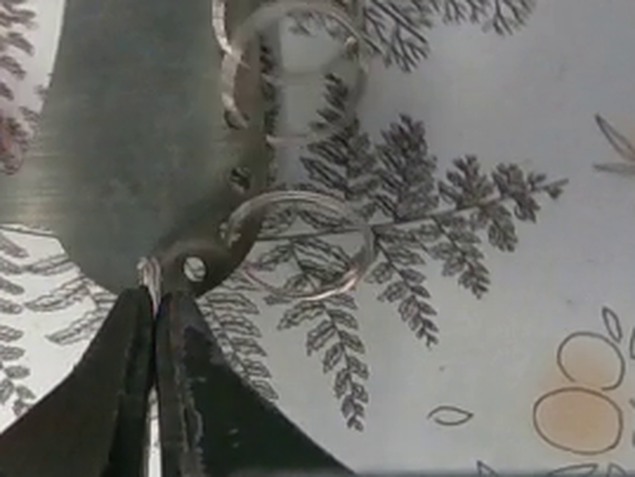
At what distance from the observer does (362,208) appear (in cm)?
15.6

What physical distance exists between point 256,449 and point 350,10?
86 millimetres

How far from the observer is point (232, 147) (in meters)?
0.157

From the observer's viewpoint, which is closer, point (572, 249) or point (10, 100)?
point (572, 249)

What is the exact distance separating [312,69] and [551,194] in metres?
0.042

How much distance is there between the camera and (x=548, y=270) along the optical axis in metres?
0.149

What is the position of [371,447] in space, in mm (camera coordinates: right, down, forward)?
(9, 36, 165)

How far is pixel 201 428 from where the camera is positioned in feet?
0.296

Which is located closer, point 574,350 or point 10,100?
point 574,350

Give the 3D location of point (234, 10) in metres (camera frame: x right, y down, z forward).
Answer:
(-0.014, -0.038, 0.152)

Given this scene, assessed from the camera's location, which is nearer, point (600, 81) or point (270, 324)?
point (600, 81)

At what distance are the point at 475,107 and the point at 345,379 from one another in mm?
51

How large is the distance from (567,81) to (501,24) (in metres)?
0.013

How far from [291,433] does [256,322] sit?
0.250ft

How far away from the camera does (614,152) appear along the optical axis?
143 mm

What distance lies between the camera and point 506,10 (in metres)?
0.143

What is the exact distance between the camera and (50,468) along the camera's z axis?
3.05 inches

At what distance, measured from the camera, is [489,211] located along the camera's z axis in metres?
0.150

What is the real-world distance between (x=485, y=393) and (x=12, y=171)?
0.314ft

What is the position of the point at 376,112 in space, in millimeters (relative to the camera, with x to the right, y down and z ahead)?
(9, -20, 152)

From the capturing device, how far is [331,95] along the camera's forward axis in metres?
0.154
